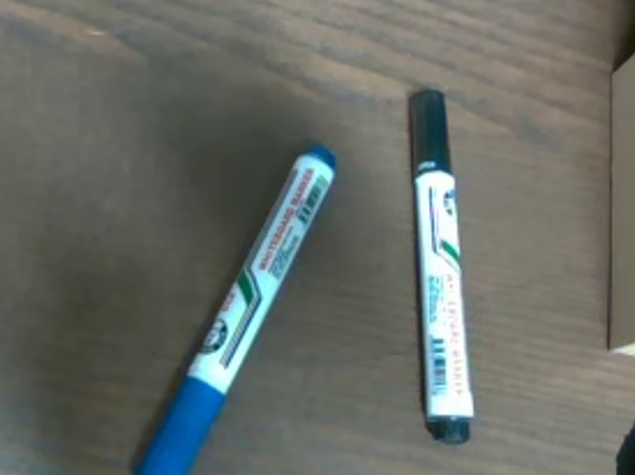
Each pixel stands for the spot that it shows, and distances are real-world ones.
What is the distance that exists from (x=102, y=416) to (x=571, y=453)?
0.171 meters

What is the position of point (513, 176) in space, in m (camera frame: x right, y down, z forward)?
(0.083, -0.027, 0.325)

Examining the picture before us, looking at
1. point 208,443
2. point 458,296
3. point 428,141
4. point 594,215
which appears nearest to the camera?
point 208,443

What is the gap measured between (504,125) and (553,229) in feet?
0.164

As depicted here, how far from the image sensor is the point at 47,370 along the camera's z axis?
255 mm

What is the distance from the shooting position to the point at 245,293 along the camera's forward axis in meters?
0.265

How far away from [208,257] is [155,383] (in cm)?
5.0

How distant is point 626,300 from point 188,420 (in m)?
0.176

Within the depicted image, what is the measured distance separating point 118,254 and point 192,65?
88mm

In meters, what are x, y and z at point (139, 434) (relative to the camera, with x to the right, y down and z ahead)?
(-0.060, 0.066, 0.256)

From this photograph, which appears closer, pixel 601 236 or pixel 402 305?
pixel 402 305

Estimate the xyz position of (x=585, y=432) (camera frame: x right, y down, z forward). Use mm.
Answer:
(100, 73, 294)

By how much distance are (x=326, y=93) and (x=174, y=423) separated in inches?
5.88

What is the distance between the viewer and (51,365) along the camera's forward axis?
25.6 centimetres

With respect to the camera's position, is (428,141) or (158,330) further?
(428,141)

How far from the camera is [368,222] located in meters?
0.302

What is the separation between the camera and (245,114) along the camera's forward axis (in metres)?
0.305

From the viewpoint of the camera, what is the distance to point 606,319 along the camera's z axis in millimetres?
313

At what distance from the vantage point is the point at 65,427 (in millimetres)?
250

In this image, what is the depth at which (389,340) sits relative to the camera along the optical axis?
0.287 metres

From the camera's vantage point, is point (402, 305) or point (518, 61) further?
point (518, 61)

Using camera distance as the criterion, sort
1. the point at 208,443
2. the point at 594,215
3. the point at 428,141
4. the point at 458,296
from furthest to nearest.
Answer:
1. the point at 594,215
2. the point at 428,141
3. the point at 458,296
4. the point at 208,443

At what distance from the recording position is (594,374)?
0.303 metres
